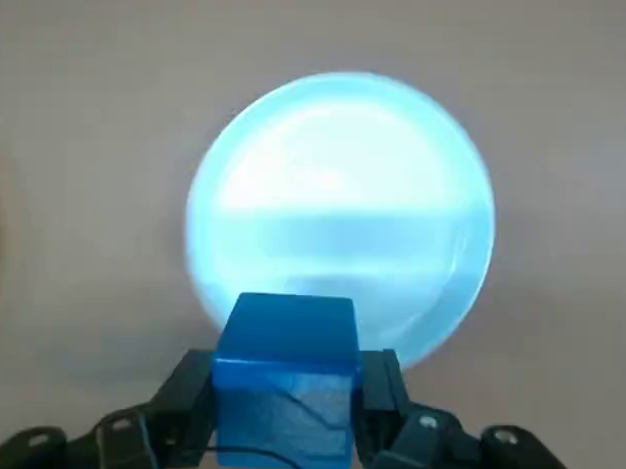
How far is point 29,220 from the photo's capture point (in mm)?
248

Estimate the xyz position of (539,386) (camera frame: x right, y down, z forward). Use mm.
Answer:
(161, 107, 273)

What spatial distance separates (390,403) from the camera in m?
0.107

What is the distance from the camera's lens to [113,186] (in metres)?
0.249

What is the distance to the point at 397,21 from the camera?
0.820 feet

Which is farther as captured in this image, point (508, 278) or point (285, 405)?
point (508, 278)

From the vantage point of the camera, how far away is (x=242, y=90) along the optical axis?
0.814 feet

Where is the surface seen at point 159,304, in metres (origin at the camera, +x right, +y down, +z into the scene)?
(-0.100, 0.046, 0.255)

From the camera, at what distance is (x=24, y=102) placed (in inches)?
9.55

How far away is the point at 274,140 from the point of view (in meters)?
0.247

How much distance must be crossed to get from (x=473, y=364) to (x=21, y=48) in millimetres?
353

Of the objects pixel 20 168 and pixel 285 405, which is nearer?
pixel 285 405

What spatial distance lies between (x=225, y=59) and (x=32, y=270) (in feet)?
0.596

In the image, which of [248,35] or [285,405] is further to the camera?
[248,35]

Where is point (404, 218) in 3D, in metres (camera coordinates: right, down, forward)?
(0.059, -0.010, 0.256)

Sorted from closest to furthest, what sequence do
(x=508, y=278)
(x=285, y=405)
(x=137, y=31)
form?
1. (x=285, y=405)
2. (x=137, y=31)
3. (x=508, y=278)

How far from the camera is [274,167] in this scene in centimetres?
24.9

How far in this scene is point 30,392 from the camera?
0.255 m

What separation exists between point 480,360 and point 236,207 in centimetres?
19.6

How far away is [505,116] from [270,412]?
0.238 m

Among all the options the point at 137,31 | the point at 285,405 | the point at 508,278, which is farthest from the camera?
the point at 508,278

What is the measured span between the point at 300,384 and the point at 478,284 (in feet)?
0.579

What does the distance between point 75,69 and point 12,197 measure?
0.089 meters
